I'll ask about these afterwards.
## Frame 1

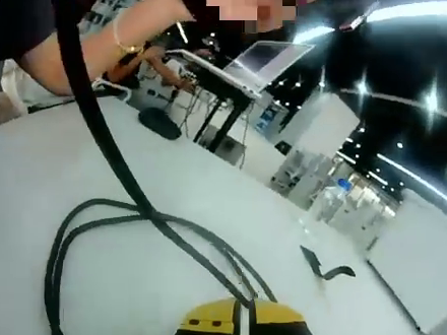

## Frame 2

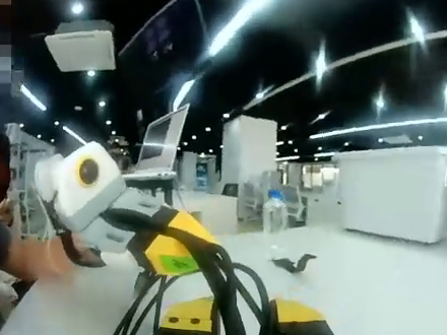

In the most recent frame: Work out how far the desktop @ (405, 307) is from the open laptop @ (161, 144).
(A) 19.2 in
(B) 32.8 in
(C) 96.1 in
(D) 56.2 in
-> (B) 32.8 in
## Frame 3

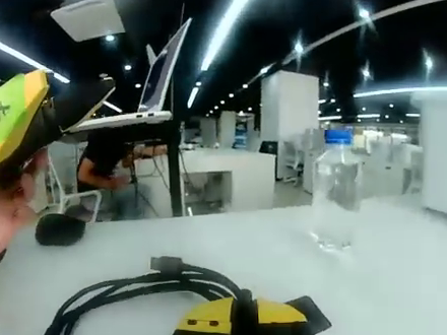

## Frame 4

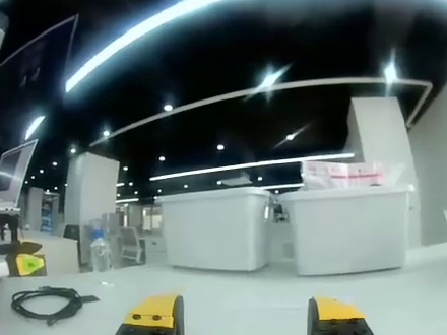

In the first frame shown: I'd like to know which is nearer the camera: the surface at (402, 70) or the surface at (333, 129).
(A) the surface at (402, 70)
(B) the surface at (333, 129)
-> (A) the surface at (402, 70)
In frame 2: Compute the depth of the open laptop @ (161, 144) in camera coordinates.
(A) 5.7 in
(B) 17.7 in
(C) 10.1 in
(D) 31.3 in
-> (D) 31.3 in
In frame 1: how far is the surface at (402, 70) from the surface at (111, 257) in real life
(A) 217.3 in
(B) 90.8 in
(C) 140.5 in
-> (C) 140.5 in
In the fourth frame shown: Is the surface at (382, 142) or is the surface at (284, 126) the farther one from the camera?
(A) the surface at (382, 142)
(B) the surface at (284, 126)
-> (B) the surface at (284, 126)
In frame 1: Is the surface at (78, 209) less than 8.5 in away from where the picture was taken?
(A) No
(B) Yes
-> (B) Yes
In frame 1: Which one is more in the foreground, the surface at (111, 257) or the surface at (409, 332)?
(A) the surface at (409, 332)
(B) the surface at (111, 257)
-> (B) the surface at (111, 257)
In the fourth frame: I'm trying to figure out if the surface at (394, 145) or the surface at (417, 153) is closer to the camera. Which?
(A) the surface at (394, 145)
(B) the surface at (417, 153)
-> (A) the surface at (394, 145)
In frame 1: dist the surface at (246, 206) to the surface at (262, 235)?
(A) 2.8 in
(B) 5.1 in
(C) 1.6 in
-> (A) 2.8 in
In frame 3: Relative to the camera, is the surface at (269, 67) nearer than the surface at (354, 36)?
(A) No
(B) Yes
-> (A) No
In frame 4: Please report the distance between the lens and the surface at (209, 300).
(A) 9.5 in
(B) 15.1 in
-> (B) 15.1 in
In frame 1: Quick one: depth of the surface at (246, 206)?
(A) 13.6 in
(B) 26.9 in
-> (A) 13.6 in
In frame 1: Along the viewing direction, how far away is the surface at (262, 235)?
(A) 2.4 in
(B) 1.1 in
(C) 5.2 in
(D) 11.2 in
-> (D) 11.2 in
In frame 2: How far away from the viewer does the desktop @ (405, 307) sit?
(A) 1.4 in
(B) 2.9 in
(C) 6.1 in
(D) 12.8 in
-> (C) 6.1 in
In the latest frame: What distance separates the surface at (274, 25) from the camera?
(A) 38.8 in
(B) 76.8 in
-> (B) 76.8 in
